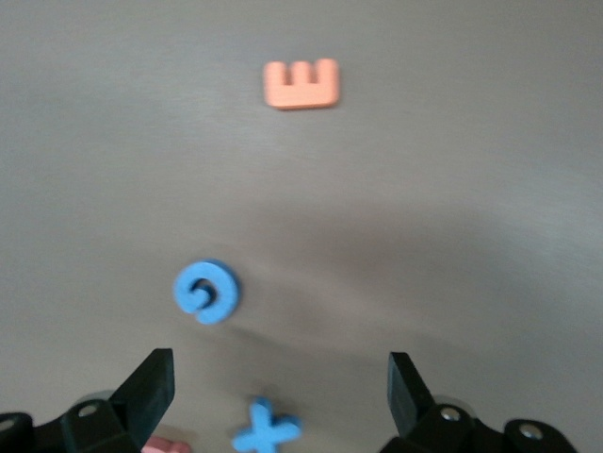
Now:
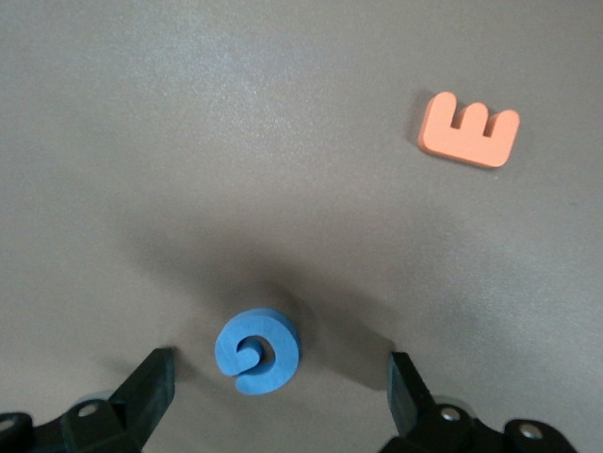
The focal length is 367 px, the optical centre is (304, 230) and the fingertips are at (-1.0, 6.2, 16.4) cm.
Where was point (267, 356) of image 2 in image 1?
[215, 293]
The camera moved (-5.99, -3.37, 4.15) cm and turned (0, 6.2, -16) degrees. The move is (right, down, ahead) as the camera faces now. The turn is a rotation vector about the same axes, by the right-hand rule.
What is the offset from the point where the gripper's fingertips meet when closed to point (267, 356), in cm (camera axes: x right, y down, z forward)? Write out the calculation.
In image 1: (215, 293)
Lens distortion: small
With the camera's turn undone = (215, 293) rotated by (0, -6.2, 16) degrees = (157, 262)
Parallax in x = 157 - 267 = -110 px
Pixels from centre = 157 - 304 = -147 px
Depth = (focal length * move right - pixels from centre * move ahead) / parallax = (367 * (-5.99) - (-147) * 4.15) / (-110) = (-2198.33 - (-610.05)) / (-110) = -1588.28 / (-110) = 14.4 cm
Right of the camera = (x - centre x) * depth / focal length = (267 - 304) * 14.4 / 367 = -1.5 cm
Down from the camera = (y - centre y) * depth / focal length = (356 - 230) * 14.4 / 367 = 4.9 cm
From the fingertips = (right, down, depth) - fingertips = (-1.5, 4.9, 14.4) - (-1.0, 6.2, 16.4) = (-0.5, -1.3, -2.0) cm
Would closing now pinch that exact spot? maybe
